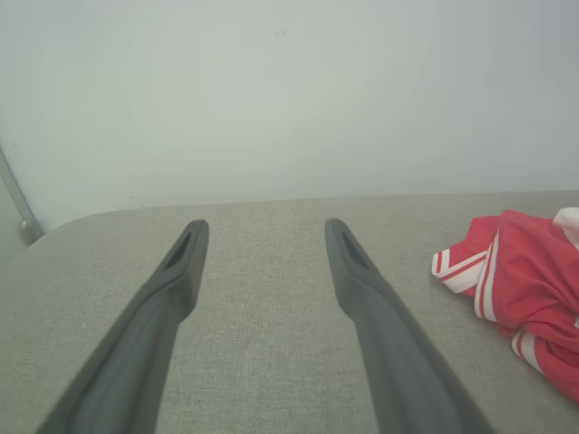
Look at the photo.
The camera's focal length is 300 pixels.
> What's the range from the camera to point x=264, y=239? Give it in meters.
approx. 0.372 m
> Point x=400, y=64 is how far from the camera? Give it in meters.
approx. 0.566 m
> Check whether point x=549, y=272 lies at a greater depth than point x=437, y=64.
nope
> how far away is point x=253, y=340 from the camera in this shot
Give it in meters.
approx. 0.244 m
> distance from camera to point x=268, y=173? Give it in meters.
approx. 0.671 m
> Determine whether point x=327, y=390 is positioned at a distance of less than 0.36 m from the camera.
yep
